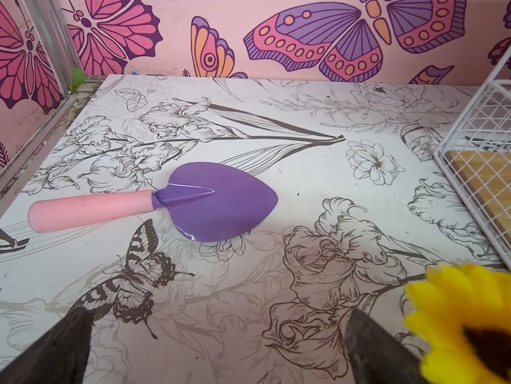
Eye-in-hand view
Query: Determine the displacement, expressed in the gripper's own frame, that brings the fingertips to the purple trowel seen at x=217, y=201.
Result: 2 mm to the left / 28 mm down / 123 mm forward.
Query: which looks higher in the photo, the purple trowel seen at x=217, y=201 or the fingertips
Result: The purple trowel seen at x=217, y=201.
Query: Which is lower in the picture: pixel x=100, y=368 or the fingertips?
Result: Pixel x=100, y=368.
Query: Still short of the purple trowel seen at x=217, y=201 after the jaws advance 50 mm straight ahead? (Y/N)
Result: Y.
